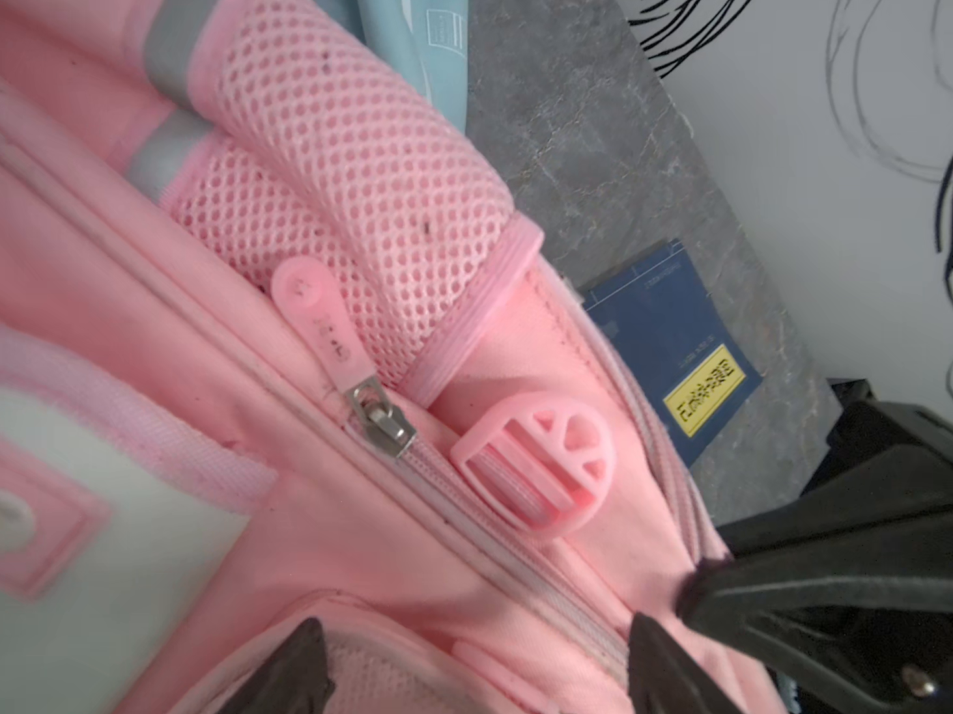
Query: Advising a photographer using on-camera flash on two matching objects: which risks being underexposed, the metal zip slider or the blue book? Format: JSON
Result: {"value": "the blue book"}
Query: If the true camera distance of the blue book were mistakenly recorded as the distance of the metal zip slider, would the recorded value for the metal zip slider be too high or too low? Format: JSON
Result: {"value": "too high"}
Query: Trading the positions of the metal zip slider and the blue book, which of them, the metal zip slider or the blue book, moves to the right? Format: JSON
Result: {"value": "the metal zip slider"}
Query: Suppose someone mistakenly exchanged the positions of the metal zip slider and the blue book. Would the metal zip slider end up on the right or left of the blue book from this camera's view? Format: JSON
Result: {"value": "right"}
